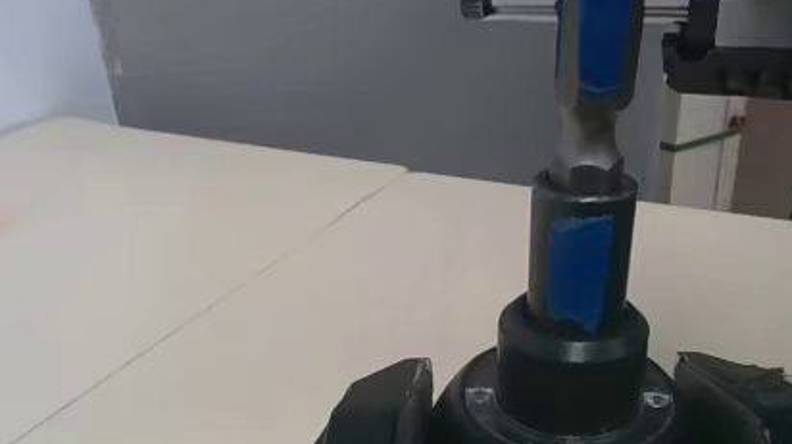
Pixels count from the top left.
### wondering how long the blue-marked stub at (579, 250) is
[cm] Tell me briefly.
Somewhere around 1 cm.

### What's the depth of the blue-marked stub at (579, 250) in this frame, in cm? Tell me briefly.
I'd estimate 7 cm.

